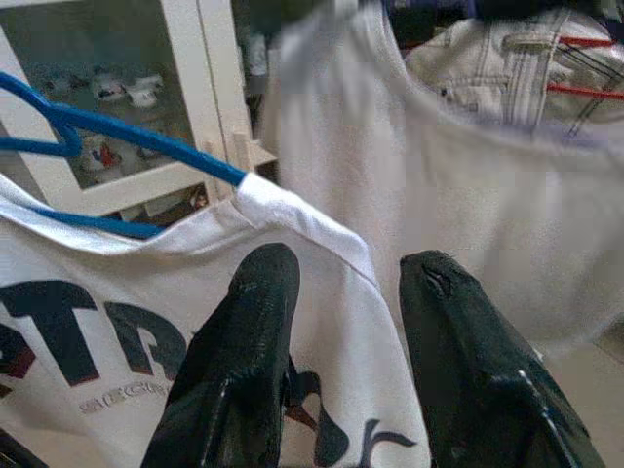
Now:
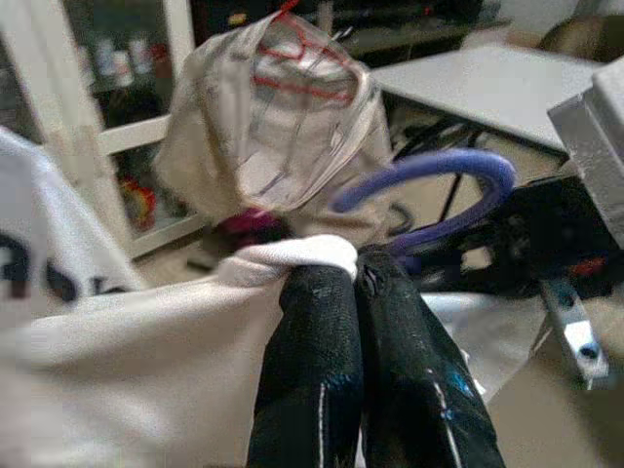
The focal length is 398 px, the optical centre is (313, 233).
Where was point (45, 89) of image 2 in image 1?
[201, 94]
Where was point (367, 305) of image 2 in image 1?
on the gripper
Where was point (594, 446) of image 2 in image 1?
out of view
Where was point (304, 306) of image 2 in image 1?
on the gripper
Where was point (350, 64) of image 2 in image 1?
out of view
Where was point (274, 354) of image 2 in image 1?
on the gripper
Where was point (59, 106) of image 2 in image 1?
[214, 114]
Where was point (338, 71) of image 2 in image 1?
out of view
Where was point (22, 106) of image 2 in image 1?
[177, 115]
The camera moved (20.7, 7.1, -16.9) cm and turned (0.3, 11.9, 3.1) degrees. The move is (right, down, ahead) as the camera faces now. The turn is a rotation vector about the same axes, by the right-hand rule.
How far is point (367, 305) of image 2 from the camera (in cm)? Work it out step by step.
In image 1: it moves with the camera, so can't triangulate
Estimated depth ~ 7.4 cm
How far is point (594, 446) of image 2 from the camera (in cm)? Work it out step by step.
In image 1: out of view, so can't triangulate
Estimated depth ~ 88.2 cm
